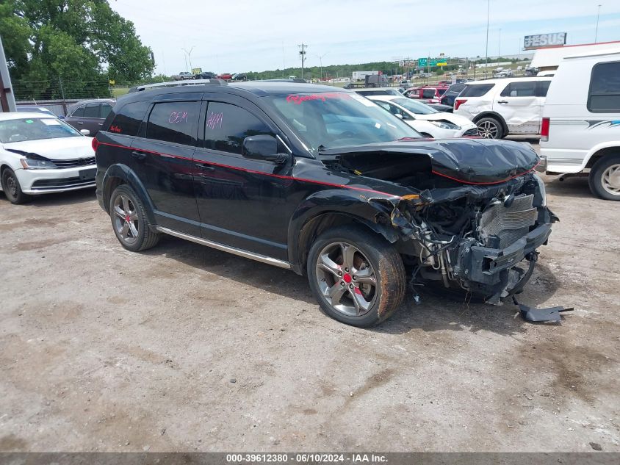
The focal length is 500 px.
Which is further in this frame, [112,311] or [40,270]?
[40,270]

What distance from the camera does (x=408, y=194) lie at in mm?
3738

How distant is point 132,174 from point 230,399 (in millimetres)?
3508

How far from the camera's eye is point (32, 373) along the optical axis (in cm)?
365

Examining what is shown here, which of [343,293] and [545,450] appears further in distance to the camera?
[343,293]

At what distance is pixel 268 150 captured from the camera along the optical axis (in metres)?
4.28

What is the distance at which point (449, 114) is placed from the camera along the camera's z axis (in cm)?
1340

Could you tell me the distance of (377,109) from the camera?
18.2 ft

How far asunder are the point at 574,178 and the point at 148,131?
8430 millimetres

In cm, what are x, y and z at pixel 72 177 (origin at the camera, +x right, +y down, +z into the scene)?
(-437, -101, 928)

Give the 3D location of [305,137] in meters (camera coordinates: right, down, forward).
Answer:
(-0.04, -0.85, 4.47)

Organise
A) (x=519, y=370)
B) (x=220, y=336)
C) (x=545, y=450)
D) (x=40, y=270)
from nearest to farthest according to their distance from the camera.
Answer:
(x=545, y=450)
(x=519, y=370)
(x=220, y=336)
(x=40, y=270)

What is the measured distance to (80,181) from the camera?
945cm

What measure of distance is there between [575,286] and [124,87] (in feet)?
171

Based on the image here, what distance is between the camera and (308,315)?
4438 millimetres

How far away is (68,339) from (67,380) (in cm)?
67

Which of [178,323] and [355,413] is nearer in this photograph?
[355,413]

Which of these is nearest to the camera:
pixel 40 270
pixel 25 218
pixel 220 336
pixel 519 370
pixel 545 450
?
pixel 545 450

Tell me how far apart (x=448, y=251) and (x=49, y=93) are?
37.3 metres

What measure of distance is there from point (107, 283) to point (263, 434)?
10.2 feet

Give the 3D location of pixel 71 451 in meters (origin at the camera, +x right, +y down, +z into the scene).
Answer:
(-1.35, 1.24, 2.86)

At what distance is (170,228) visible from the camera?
565cm

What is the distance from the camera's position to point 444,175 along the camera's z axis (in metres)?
3.84
